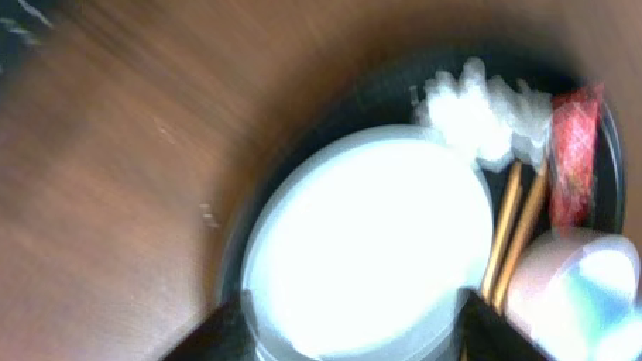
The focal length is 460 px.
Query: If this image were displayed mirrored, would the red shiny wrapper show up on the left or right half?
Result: left
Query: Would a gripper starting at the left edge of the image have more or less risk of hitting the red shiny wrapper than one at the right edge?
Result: less
